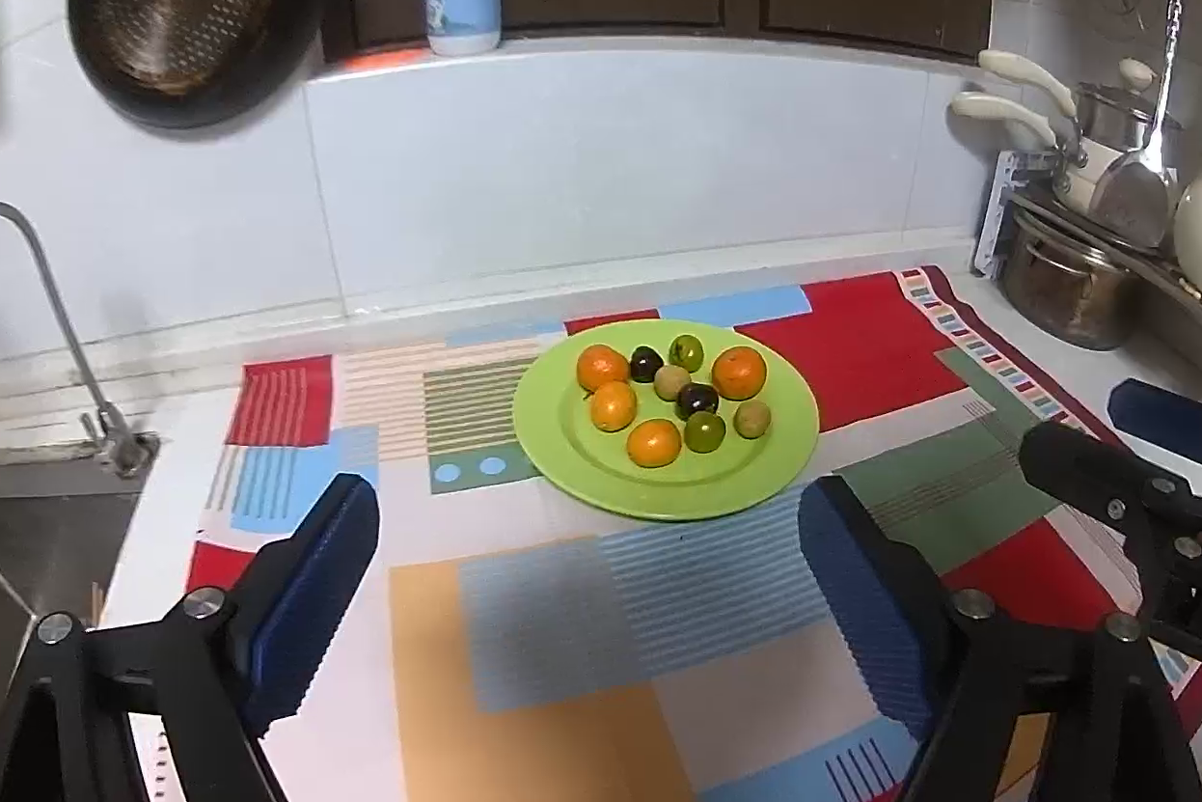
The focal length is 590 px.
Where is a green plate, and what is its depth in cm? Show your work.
Position in the image: (587, 460)
Endpoints: (513, 419), (817, 419)
Size in pixels = 817 - 513 = 304 px
Physical size: about 21.6 cm
Distance from the camera = focal length * physical size / size in pixels = 590 * 21.6 / 304 = 41.9 cm
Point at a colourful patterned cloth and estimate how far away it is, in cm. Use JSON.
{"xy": [571, 709], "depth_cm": 24.3}
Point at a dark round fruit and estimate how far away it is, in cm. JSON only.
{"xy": [645, 360], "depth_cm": 45.5}
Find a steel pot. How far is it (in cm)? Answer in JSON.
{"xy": [1064, 282], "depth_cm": 48.2}
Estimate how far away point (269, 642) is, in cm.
6.5
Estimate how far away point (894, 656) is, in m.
0.067
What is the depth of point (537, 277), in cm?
51.7
